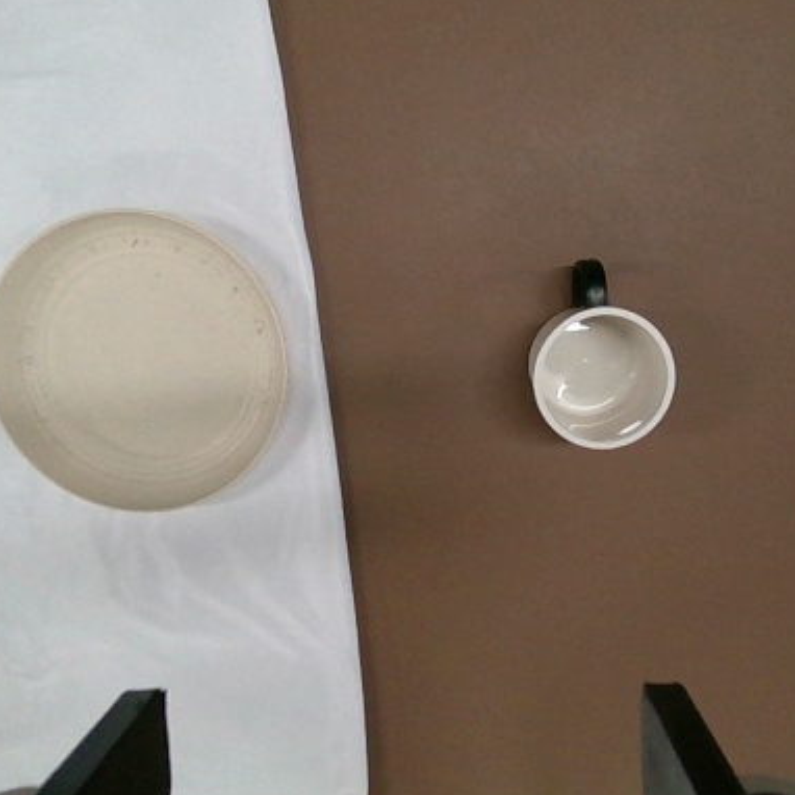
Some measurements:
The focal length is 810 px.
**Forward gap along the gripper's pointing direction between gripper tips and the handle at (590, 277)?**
Something like 16.3 inches.

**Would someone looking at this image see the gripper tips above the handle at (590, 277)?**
No.

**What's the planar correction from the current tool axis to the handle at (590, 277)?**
Move 4.2 inches to the right and 4.1 inches up to align with the handle at (590, 277).

